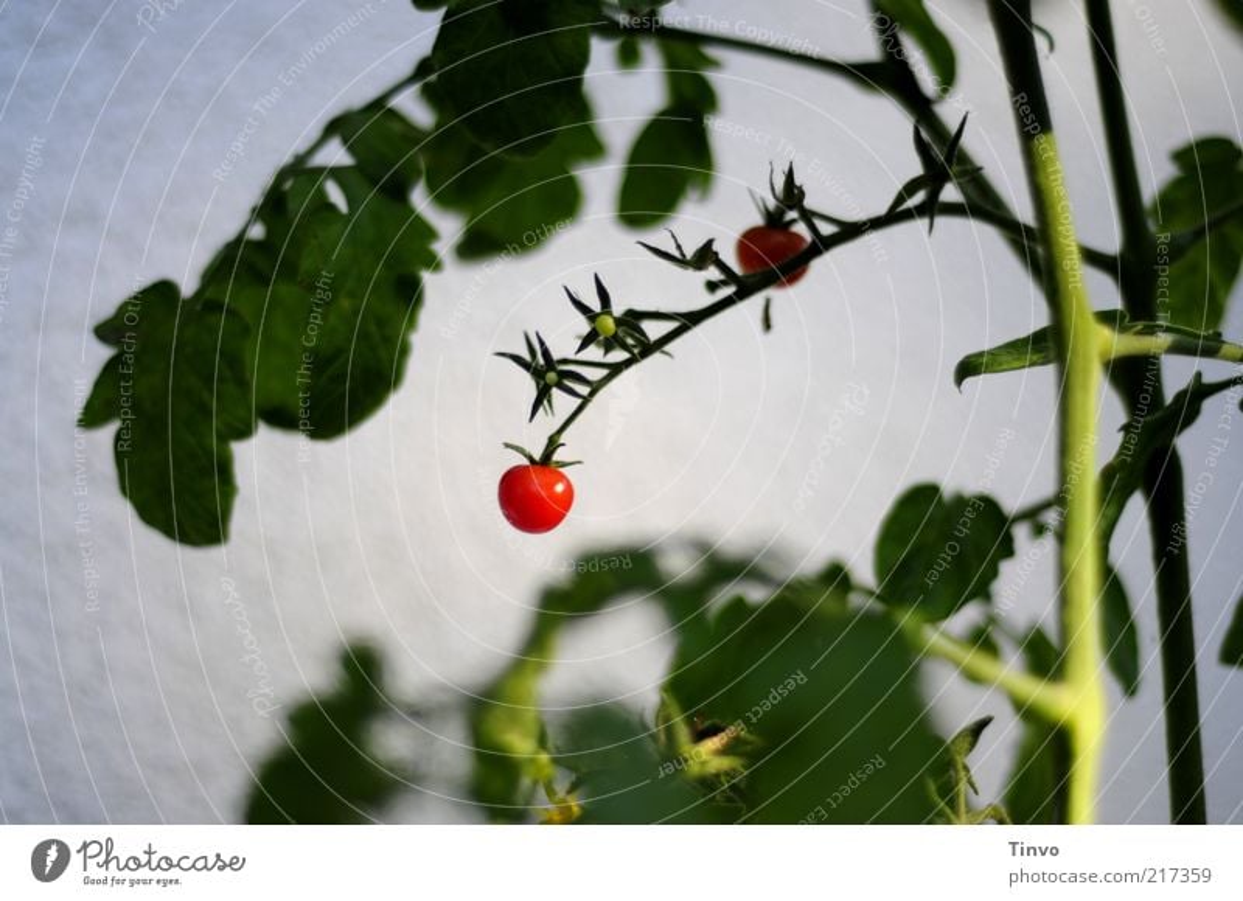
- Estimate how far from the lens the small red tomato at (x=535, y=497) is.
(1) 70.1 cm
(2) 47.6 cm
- 2
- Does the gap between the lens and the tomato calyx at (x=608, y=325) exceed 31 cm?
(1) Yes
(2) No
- 1
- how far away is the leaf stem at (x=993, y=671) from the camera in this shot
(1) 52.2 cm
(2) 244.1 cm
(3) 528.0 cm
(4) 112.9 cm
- 1
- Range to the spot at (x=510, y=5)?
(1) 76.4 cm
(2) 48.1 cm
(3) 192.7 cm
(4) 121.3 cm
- 2
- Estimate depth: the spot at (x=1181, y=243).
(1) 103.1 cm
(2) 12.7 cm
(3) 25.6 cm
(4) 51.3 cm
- 4
